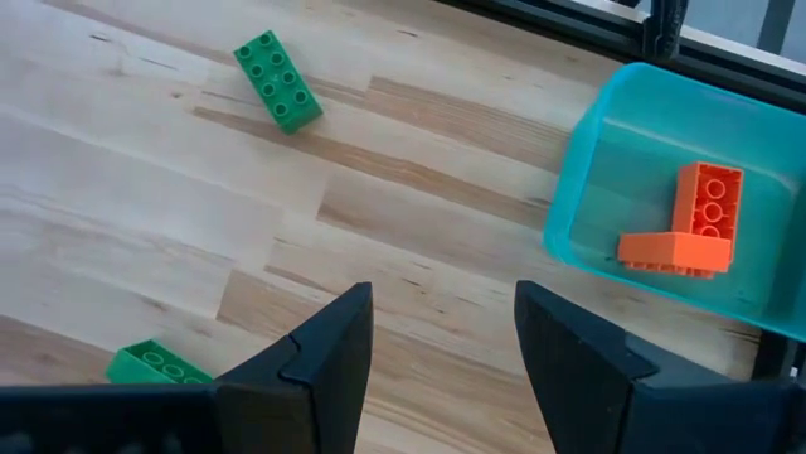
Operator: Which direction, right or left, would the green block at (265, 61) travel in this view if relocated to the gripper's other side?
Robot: Right
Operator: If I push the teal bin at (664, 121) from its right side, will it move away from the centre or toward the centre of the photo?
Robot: Toward the centre
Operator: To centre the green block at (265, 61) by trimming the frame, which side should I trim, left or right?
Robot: Right
